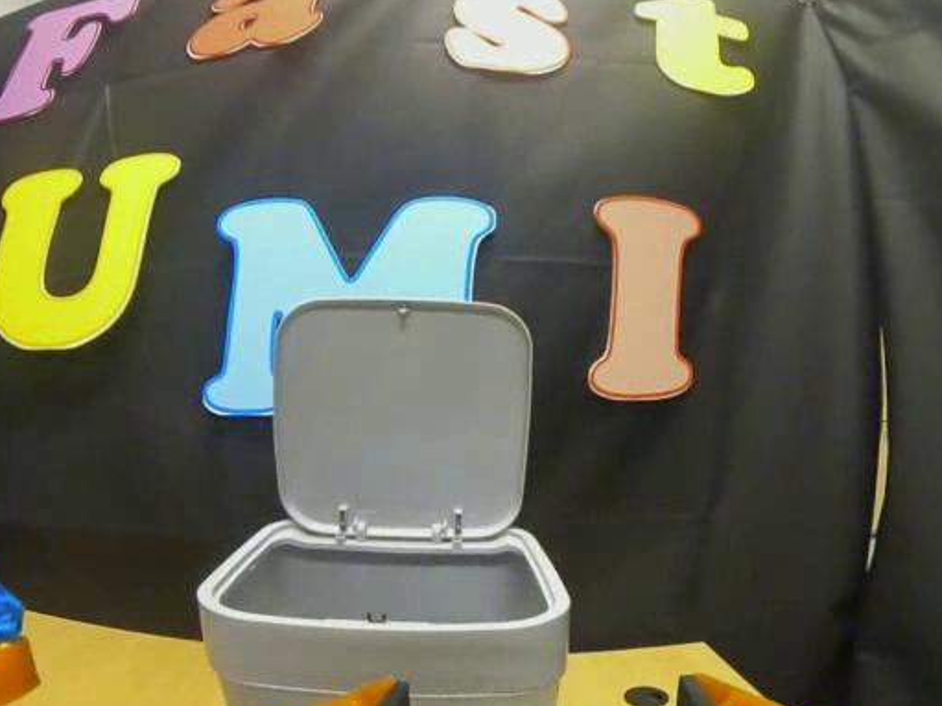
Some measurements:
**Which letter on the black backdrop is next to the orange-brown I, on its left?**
The light blue M is next to the I.

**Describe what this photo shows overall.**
A grey bin with its lid raised stands in front of a black cloth backdrop decorated with large colourful letters. A pale wooden surface is visible around the bin. Orange-tipped gripper fingers show at the bottom edge, and part of a blue and orange object is at the left edge.

**10 in of clearance, enough for the open lid near x=399, y=413? (Y/N)**
Y

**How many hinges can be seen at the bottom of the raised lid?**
Two hinges

